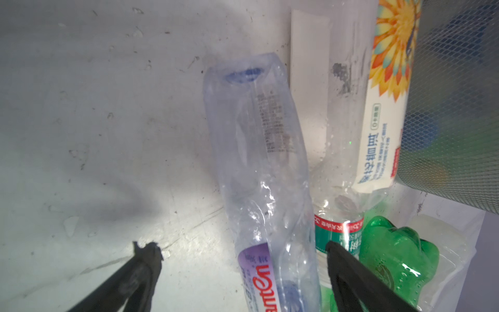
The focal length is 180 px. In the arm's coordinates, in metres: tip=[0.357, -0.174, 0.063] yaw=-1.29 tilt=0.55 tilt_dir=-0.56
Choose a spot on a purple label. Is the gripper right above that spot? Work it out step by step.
Purple label: at (255, 262)
Spot straight below the gripper: (242, 247)
Error right in the picture ≈ 0.006 m
Error up in the picture ≈ -0.009 m
Picture right, in the arm's axes = (cos(yaw), sin(yaw)) = (cos(-1.29), sin(-1.29)) = (0.277, -0.961)
Picture up, in the arm's axes = (-sin(yaw), cos(yaw)) = (0.961, 0.277)
Move = error right × picture right + error up × picture up = 0.006 × (0.277, -0.961) + (-0.009) × (0.961, 0.277) = (-0.007, -0.008) m
New position = tip + move = (0.357, -0.174) + (-0.007, -0.008) = (0.350, -0.182) m
Distance to move = √((-0.007)² + (-0.008)²) = 0.011 m
Lined up (within 0.02 m)? 0.011 < 0.02, so yes
